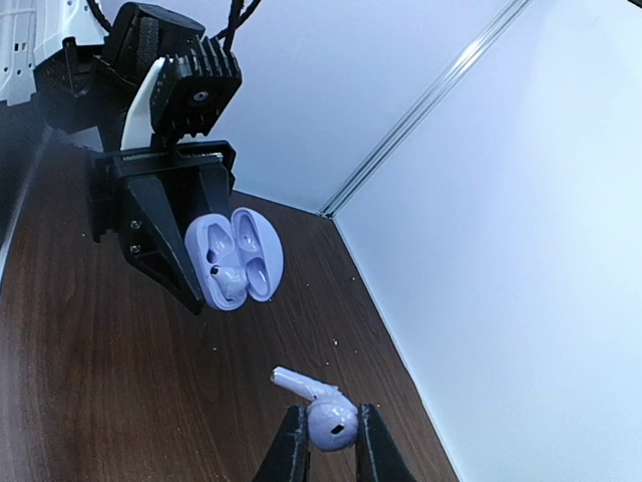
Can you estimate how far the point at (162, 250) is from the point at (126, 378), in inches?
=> 10.2 inches
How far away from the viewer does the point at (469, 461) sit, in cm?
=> 54.2 centimeters
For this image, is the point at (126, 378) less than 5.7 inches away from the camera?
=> no
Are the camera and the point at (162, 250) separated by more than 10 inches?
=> no
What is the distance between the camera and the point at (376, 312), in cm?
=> 74.5 centimeters
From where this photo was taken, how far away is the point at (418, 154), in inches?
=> 31.0 inches
